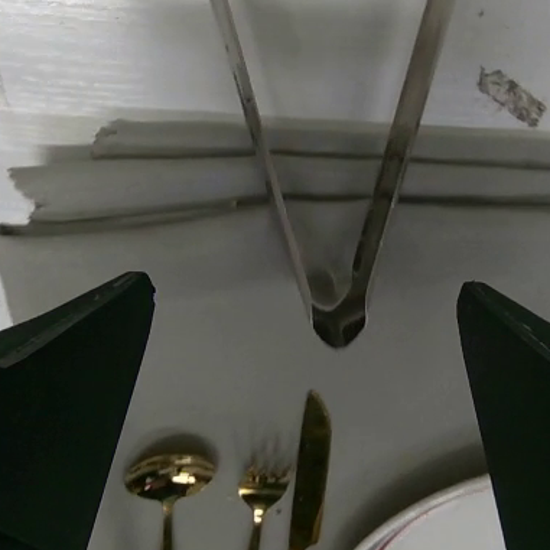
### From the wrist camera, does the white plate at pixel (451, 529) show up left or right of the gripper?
right

